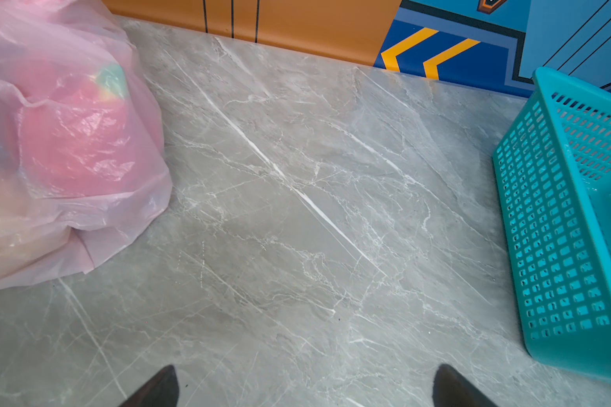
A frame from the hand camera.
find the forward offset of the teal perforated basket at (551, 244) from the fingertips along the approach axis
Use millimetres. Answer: 166
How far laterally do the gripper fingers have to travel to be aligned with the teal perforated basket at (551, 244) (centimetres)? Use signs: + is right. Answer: 24.8
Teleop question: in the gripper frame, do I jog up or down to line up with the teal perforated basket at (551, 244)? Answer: down
